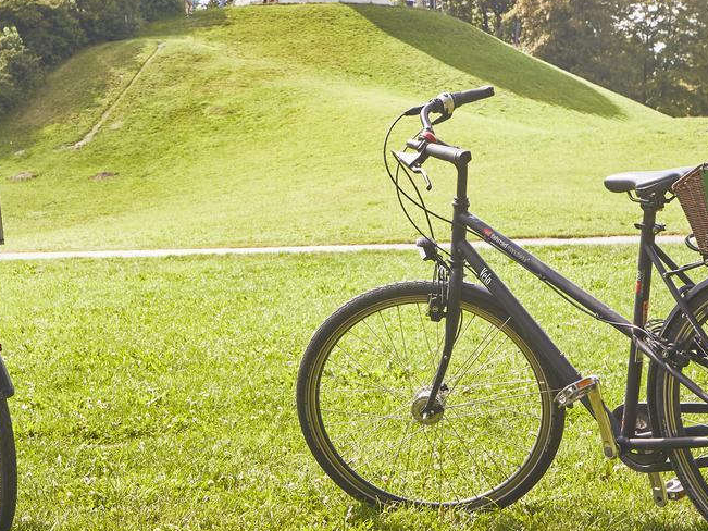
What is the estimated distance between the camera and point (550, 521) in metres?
4.15

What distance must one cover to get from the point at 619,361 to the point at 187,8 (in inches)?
1725

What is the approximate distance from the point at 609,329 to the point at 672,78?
159 feet

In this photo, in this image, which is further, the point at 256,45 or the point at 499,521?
the point at 256,45

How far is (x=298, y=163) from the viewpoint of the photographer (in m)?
28.1

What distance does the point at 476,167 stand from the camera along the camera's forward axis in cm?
2642

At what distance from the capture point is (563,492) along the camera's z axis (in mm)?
4486

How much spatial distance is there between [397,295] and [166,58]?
36.2 metres

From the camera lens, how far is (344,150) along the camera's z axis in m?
28.7

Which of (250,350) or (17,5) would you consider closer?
(250,350)

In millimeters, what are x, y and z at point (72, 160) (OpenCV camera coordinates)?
(-9149, -3400, 30961)

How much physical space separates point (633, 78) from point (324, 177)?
32.1 meters

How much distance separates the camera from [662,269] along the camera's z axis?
379cm

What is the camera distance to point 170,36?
1647 inches

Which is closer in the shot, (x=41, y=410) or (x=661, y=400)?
(x=661, y=400)

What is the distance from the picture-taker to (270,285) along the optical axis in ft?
36.3

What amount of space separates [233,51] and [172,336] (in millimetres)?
33677

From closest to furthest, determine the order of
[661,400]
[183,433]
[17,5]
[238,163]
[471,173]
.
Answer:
[661,400] → [183,433] → [471,173] → [238,163] → [17,5]

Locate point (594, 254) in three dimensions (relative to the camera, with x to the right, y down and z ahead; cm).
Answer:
(321, -16, 1313)

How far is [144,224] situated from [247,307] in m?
13.3

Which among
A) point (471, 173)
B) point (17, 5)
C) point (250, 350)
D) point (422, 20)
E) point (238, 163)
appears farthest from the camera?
point (422, 20)

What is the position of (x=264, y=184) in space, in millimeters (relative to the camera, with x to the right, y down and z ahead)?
(-2455, -2230, 26468)

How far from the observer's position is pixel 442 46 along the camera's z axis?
144 feet
